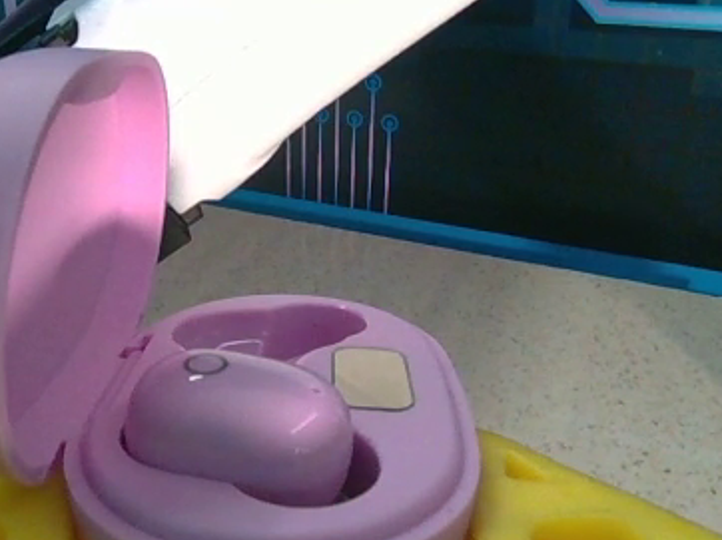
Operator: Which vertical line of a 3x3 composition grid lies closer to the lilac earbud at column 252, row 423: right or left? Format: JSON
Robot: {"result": "left"}
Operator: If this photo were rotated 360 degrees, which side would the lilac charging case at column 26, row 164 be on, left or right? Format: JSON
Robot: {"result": "left"}
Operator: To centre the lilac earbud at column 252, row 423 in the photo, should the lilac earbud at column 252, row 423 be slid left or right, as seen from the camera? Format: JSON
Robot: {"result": "right"}
